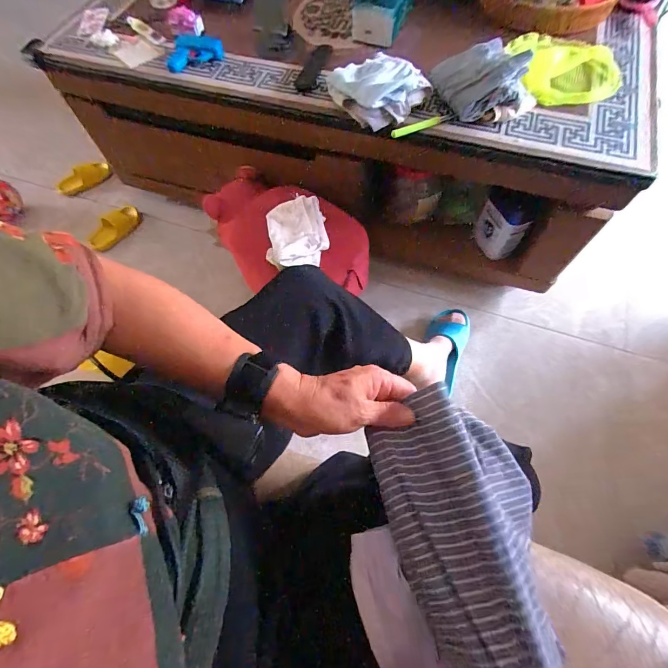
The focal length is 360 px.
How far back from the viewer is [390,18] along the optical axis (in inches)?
28.91

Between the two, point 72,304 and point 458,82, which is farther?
point 458,82

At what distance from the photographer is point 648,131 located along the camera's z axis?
64.0 centimetres

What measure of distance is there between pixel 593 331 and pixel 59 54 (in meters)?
1.417

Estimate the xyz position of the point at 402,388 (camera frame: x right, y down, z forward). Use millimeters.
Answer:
(65, 52, 345)

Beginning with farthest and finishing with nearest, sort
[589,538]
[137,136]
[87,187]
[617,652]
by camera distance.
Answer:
[87,187], [137,136], [589,538], [617,652]

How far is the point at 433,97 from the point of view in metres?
0.661

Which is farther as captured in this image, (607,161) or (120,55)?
(120,55)

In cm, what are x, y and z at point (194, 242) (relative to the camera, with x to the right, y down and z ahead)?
(-45.6, -29.8, 118.4)

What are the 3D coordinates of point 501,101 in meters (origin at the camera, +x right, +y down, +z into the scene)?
(0.288, -0.401, 0.623)

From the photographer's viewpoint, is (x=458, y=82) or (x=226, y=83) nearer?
(x=458, y=82)

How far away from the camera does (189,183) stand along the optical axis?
991 millimetres

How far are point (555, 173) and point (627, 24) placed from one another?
1.466ft

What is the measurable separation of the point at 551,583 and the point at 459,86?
753 mm

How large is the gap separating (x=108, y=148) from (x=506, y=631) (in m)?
1.273

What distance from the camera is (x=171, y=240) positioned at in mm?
1190

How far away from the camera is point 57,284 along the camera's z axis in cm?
25.4

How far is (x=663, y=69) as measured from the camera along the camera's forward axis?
131.5 cm

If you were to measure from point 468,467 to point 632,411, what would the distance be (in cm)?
76.8

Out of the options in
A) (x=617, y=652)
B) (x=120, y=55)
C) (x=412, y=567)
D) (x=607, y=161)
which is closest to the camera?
(x=412, y=567)

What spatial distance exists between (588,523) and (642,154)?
683 millimetres

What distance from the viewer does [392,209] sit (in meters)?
0.893

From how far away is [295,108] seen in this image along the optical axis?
703 millimetres
